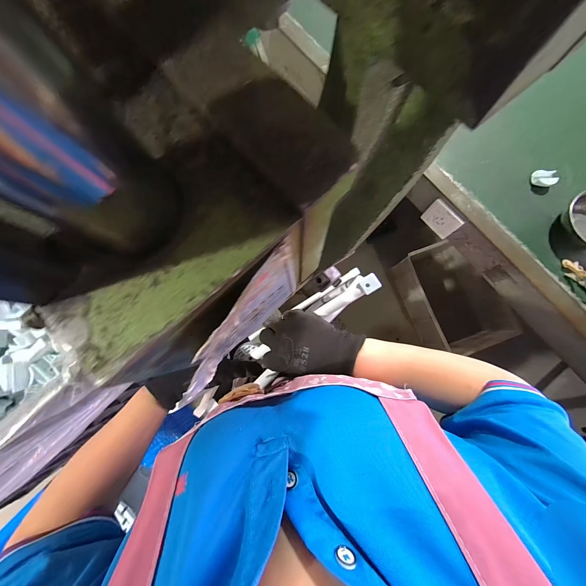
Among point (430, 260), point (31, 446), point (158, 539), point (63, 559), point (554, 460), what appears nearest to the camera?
point (158, 539)

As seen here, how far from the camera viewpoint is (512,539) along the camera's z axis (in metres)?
0.141

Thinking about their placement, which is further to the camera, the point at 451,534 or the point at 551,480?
the point at 551,480

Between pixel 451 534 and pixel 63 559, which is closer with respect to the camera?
pixel 451 534

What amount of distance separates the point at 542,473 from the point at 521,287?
0.574 metres

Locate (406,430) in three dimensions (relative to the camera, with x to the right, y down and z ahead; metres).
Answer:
(0.087, 0.105, 0.193)

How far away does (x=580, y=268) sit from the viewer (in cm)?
57.8

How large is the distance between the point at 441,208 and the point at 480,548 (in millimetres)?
675

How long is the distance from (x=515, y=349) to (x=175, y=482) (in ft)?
5.178

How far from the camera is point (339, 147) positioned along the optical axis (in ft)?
0.255

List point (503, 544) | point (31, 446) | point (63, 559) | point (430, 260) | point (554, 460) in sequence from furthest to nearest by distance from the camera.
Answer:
point (430, 260), point (31, 446), point (63, 559), point (554, 460), point (503, 544)

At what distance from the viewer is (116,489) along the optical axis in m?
0.287

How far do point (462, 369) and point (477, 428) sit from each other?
69 millimetres

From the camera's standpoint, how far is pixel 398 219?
4.760 feet

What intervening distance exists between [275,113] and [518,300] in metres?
0.815

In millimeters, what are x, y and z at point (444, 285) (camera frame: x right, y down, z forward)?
(915, -44, 1535)

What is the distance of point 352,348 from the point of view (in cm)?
30.8

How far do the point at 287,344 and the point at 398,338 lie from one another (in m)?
1.355

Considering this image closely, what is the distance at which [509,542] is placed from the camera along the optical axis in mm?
140

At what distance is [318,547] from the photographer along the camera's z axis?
14.0cm

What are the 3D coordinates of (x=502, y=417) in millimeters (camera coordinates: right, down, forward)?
(195, 116, 236)

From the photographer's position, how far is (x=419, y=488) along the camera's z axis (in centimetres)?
16.5

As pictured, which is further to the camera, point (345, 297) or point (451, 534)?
point (345, 297)
